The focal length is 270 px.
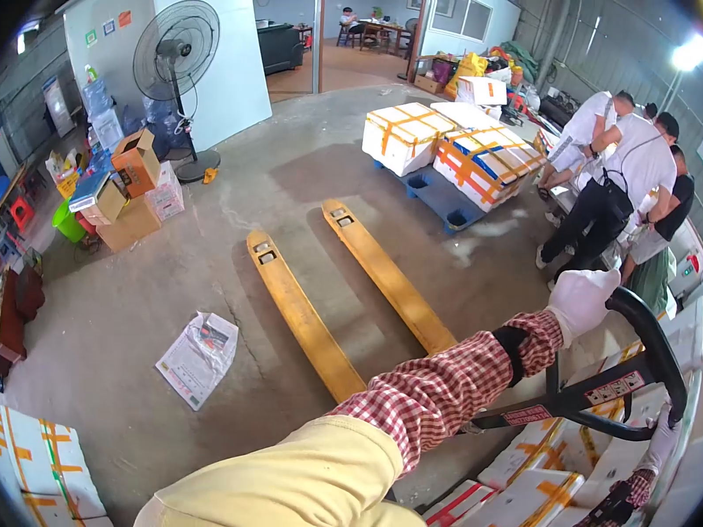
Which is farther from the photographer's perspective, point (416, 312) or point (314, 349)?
point (416, 312)

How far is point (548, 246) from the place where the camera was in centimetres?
174.7

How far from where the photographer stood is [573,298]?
238 millimetres

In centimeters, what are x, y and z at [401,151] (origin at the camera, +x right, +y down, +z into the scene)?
(34.1, -77.5, 174.0)

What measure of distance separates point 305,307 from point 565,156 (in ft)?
8.183

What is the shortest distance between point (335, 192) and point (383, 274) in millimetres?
833

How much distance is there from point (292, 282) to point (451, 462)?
1.273 metres

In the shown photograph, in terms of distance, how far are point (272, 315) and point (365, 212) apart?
960 millimetres

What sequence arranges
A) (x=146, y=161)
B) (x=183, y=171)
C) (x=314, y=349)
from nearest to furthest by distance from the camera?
(x=314, y=349) → (x=146, y=161) → (x=183, y=171)

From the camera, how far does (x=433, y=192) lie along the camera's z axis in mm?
1917

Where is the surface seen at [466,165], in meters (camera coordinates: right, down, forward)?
(0.828, -0.715, 1.734)

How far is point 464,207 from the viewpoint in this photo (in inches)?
72.29

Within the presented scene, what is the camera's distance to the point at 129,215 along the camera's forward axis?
4.696ft

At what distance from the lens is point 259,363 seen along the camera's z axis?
4.090 feet

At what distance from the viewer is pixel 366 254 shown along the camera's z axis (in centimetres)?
152.3

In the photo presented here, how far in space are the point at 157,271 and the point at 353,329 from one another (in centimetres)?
130.4

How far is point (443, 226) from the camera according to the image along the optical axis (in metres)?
1.786

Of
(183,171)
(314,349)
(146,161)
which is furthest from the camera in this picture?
(183,171)

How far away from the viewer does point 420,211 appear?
1878 mm

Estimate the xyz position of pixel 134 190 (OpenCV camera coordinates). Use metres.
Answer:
(-1.480, -0.505, 1.353)

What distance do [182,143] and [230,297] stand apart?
6.809 ft
